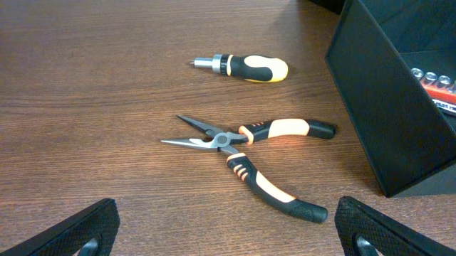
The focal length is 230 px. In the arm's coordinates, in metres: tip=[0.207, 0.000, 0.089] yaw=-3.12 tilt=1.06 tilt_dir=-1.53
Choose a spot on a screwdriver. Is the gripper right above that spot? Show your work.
Screwdriver: pixel (260, 68)
Where the gripper would land: (232, 245)
Gap right in the image ≈ 0.032 m
Gap up in the image ≈ 0.169 m
Image right, in the arm's axes = (cos(yaw), sin(yaw)) = (cos(-3.12), sin(-3.12)) = (-1.000, -0.022)
Image up, in the arm's axes = (-sin(yaw), cos(yaw)) = (0.022, -1.000)
Move = gap right * image right + gap up * image up = 0.032 * (-1.000, -0.022) + 0.169 * (0.022, -1.000) = (-0.028, -0.170) m
New position = tip + move = (0.207, 0.000) + (-0.028, -0.170) = (0.179, -0.170) m
Length of the move = sqrt((-0.028)^2 + (-0.170)^2) = 0.172 m
Lined up (within 0.02 m)? 0.172 >= 0.02, so no
